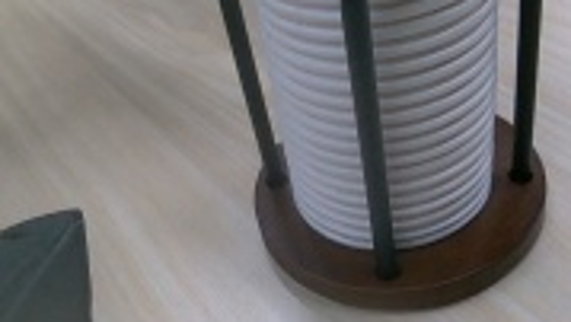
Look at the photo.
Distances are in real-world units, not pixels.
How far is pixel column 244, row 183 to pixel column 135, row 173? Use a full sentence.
Between pixel column 244, row 183 and pixel column 135, row 173, the distance is 5 cm.
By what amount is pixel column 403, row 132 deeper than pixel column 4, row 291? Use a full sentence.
From the viewpoint, pixel column 403, row 132 is farther than pixel column 4, row 291 by approximately 13 cm.
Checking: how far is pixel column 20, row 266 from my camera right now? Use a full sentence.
The photo places pixel column 20, row 266 at a depth of 8 cm.
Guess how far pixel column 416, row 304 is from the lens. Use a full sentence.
The z-distance from the camera to pixel column 416, row 304 is 22 cm.
